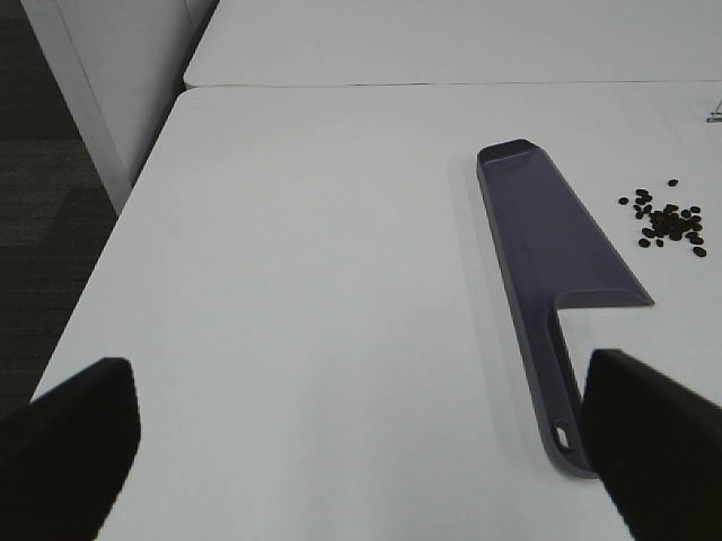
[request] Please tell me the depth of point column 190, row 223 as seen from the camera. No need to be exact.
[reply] about 51 centimetres
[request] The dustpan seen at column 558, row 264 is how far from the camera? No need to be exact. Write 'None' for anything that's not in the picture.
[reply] about 46 centimetres
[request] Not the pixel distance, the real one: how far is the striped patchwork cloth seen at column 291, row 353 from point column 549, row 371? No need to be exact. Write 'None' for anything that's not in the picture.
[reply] None
